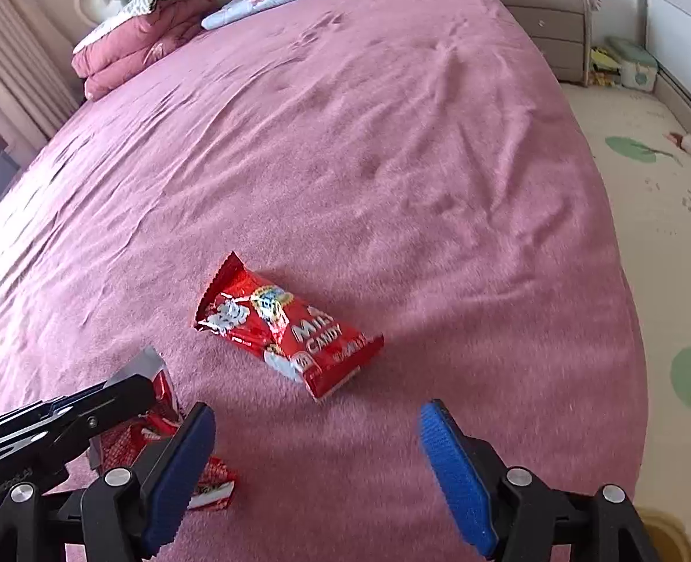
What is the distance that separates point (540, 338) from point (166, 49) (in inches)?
61.84

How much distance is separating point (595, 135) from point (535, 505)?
1.285m

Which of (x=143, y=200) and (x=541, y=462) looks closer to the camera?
(x=541, y=462)

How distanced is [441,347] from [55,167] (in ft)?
3.509

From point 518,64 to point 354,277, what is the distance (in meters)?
0.300

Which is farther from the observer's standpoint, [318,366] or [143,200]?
[143,200]

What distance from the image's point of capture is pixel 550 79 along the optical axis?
284mm

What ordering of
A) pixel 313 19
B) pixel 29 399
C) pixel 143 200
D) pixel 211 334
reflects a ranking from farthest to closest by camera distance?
pixel 313 19, pixel 143 200, pixel 29 399, pixel 211 334

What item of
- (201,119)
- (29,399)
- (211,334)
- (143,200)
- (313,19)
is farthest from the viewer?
(313,19)

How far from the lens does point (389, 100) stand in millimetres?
283

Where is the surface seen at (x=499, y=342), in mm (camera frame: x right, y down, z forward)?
(70, 27, 150)

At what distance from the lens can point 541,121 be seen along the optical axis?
9.15 inches

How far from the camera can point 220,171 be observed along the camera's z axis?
0.299m

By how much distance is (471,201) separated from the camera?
0.657 ft

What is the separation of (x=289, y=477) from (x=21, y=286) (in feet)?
1.654

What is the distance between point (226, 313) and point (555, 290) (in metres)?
0.168

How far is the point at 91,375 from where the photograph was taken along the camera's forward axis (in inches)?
8.10

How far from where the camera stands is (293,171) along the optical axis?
26.2 centimetres

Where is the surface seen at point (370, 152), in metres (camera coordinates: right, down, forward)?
(0.019, -0.093, 0.248)

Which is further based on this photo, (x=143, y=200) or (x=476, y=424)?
(x=143, y=200)

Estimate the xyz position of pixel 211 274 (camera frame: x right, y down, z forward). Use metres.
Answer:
(-0.087, -0.005, 0.223)

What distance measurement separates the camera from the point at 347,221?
214mm

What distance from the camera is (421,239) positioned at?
0.192 metres
